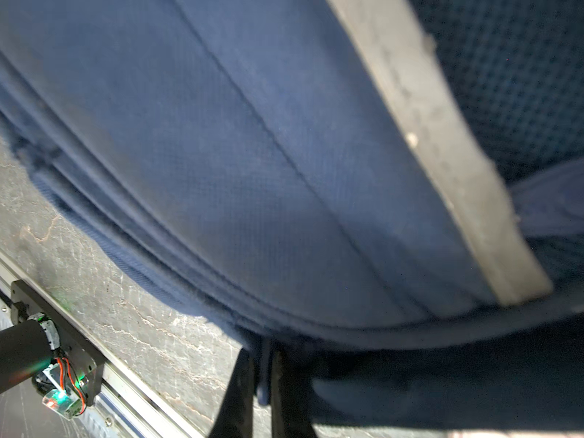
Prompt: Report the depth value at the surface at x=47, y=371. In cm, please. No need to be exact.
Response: 28 cm

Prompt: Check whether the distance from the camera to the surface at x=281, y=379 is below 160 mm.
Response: Yes

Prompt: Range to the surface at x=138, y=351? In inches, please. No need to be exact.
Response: 10 in

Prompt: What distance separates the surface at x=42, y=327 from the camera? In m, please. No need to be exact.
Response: 0.27 m

